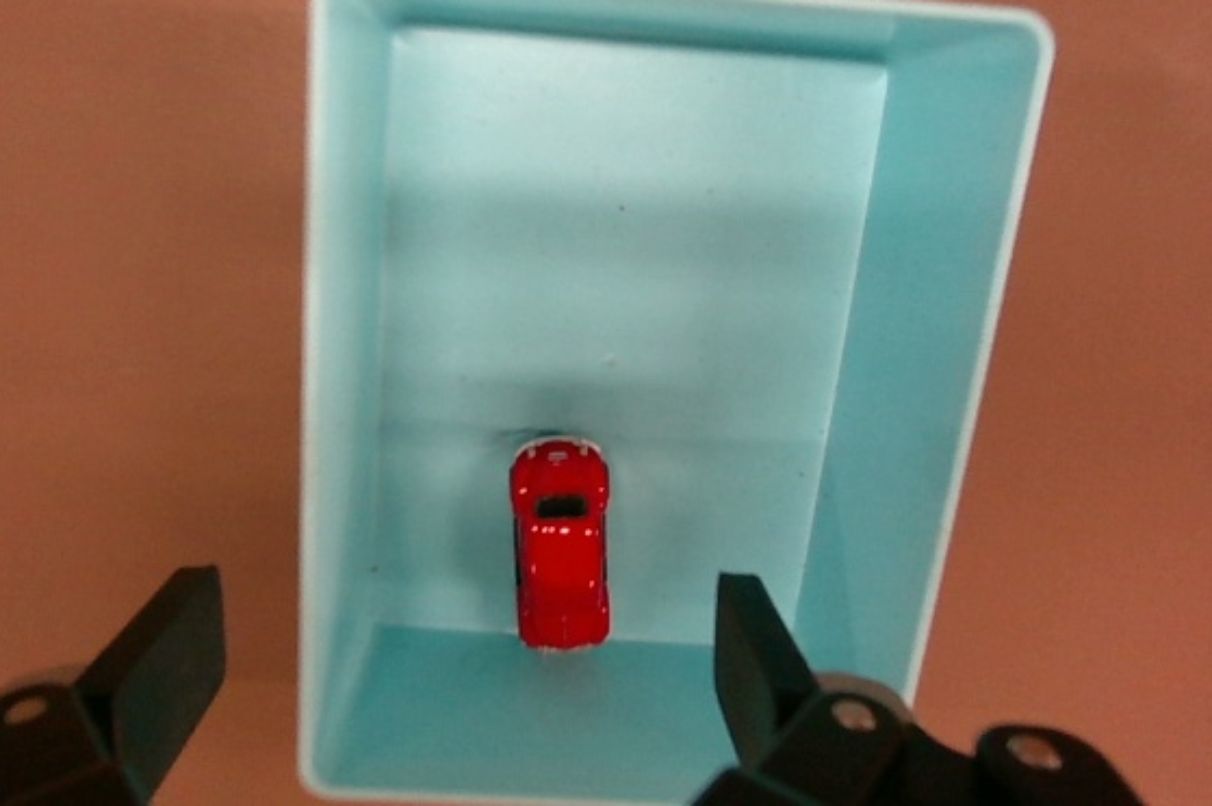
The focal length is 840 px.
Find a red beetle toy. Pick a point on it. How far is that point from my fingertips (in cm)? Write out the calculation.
Where the fingertips would meet: at (476, 594), depth ≈ 16.4 cm
Red beetle toy: at (558, 479), depth ≈ 38.0 cm
Ahead = object depth - fingertip depth = 38.0 - 16.4 = 21.6 cm
Right of the fingertips ≈ 2.3 cm
Down from the fingertips ≈ 2.7 cm
Total distance = √(ahead² + right² + down²) = √(21.6² + 2.3² + 2.7²) = 21.9 cm
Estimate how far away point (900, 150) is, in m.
0.352
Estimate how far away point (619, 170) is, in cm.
37.2
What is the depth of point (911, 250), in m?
0.341
